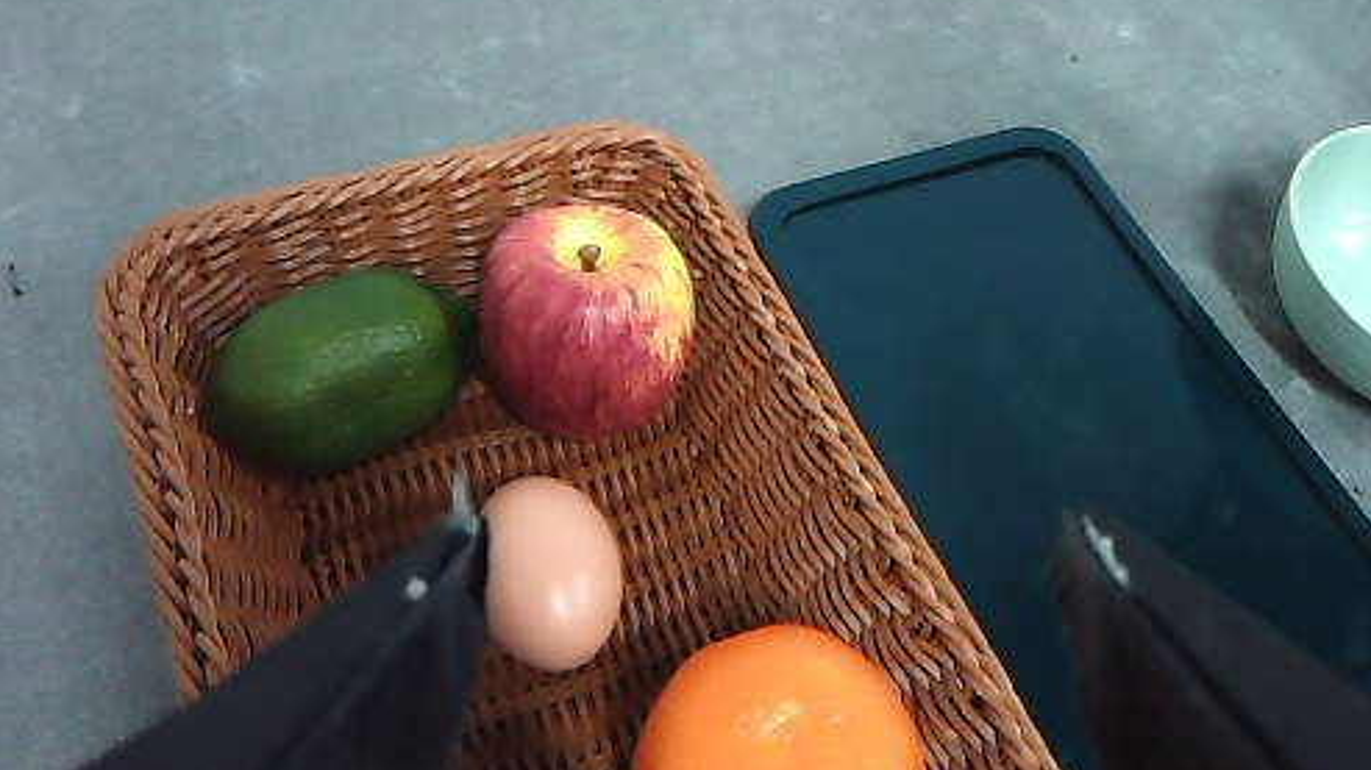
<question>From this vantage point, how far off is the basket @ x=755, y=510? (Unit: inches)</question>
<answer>16.4</answer>
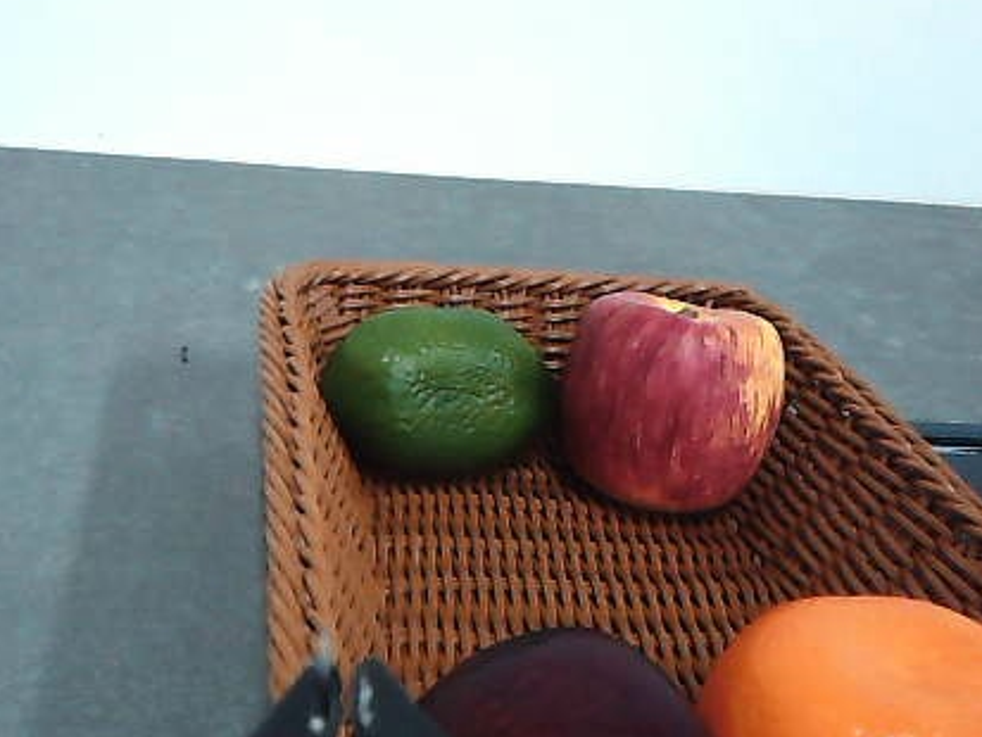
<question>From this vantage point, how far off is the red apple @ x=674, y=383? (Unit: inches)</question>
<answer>13.3</answer>
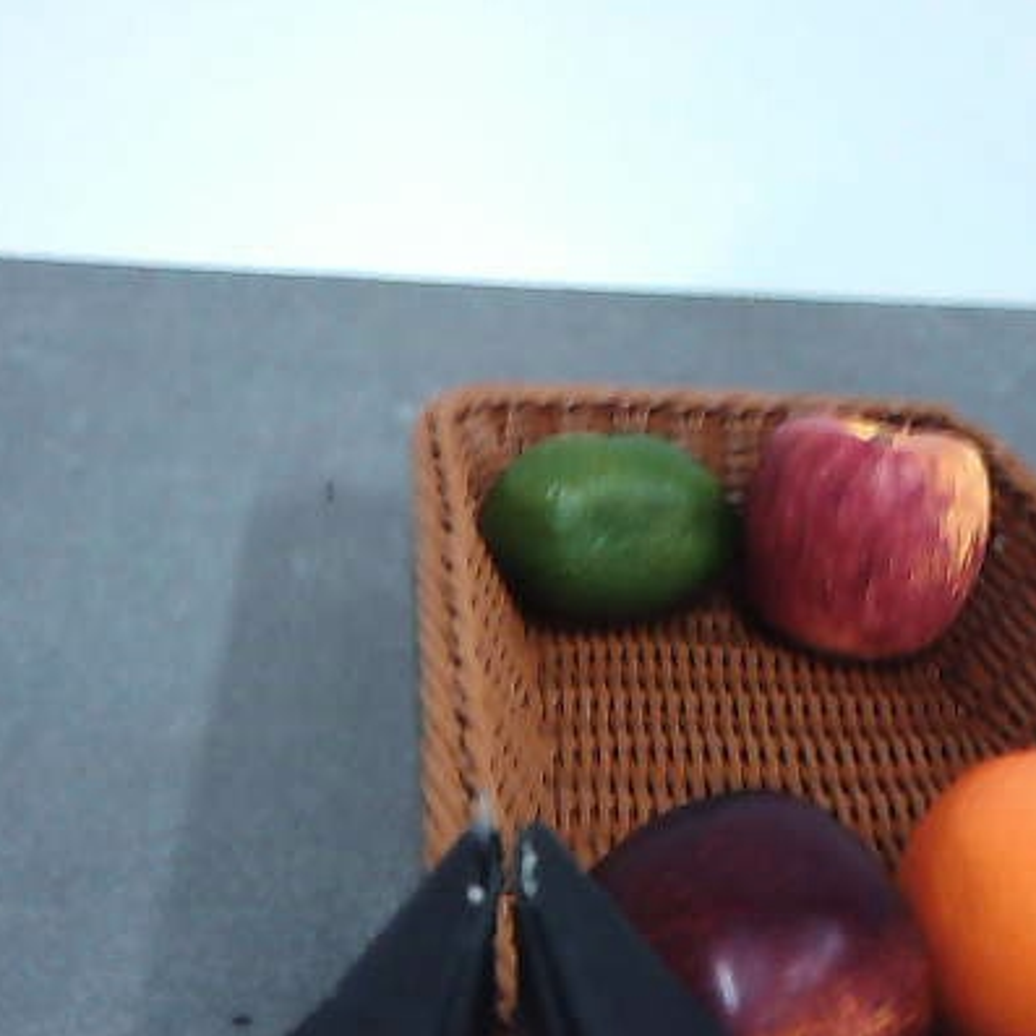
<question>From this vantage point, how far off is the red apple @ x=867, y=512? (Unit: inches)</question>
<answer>13.2</answer>
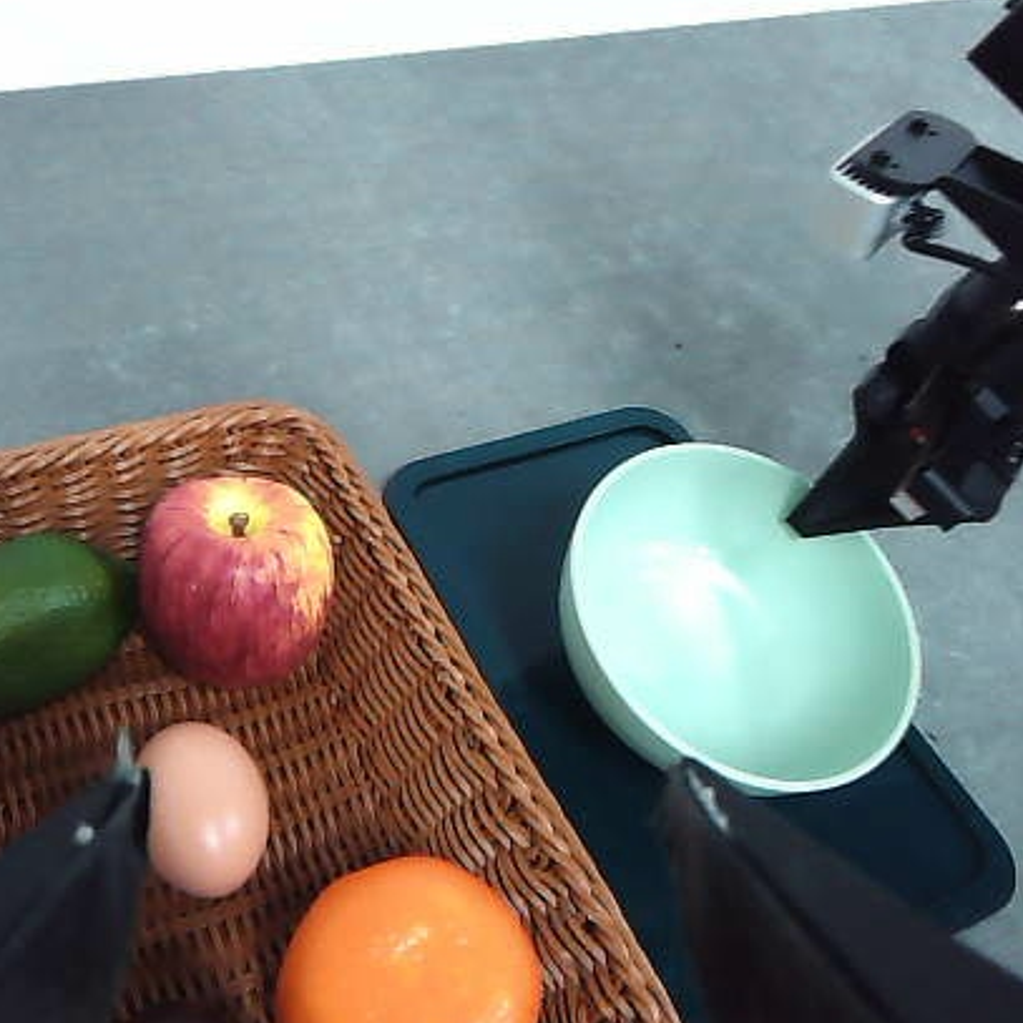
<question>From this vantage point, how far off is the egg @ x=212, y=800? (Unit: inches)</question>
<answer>14.4</answer>
